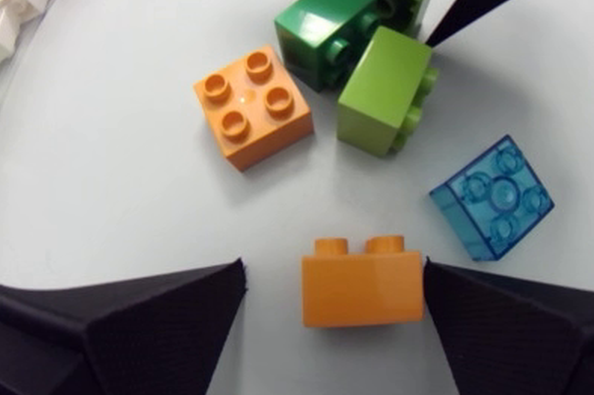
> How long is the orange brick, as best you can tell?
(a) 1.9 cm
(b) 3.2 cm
(b) 3.2 cm
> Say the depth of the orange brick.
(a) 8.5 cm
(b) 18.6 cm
(a) 8.5 cm
